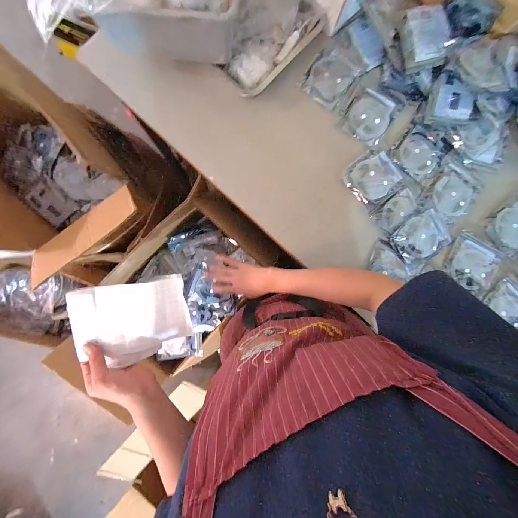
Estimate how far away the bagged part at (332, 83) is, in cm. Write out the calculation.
Edge pixels: (349, 60), (314, 100)
Actual size ≈ 13.4 cm
Size in the image = √((349 − 314)² + (100 − 60)²) = 53 px
Focal length ≈ 230 px
Distance from the camera = focal length × actual size ÷ size in the image = 230 × 13.4 ÷ 53 = 58.2 cm
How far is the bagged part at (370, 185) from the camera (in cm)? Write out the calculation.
Edge pixels: (354, 195), (393, 161)
Actual size ≈ 12.7 cm
Size in the image = √((393 − 354)² + (195 − 161)²) = 52 px
Distance from the camera = focal length × actual size ÷ size in the image = 230 × 12.7 ÷ 52 = 56.2 cm
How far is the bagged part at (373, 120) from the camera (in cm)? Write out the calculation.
Edge pixels: (383, 94), (356, 139)
Actual size ≈ 13.2 cm
Size in the image = √((383 − 356)² + (139 − 94)²) = 52 px
Distance from the camera = focal length × actual size ÷ size in the image = 230 × 13.2 ÷ 52 = 58.4 cm
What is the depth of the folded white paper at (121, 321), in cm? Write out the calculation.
Edge pixels: (71, 332), (189, 313)
Actual size ≈ 21.4 cm
Size in the image = √((189 − 71)² + (332 − 313)²) = 120 px
Distance from the camera = focal length × actual size ÷ size in the image = 230 × 21.4 ÷ 120 = 41.0 cm
